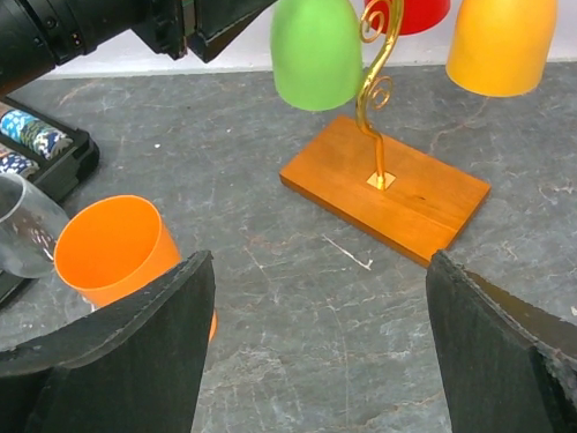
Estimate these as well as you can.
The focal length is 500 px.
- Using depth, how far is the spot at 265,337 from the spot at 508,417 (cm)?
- Just about 42.7 centimeters.
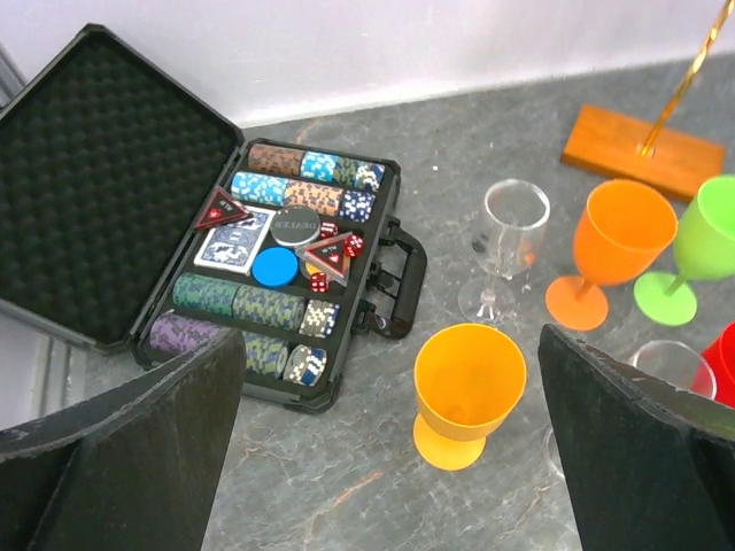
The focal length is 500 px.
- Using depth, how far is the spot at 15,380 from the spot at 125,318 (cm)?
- Just about 15.6 centimeters.
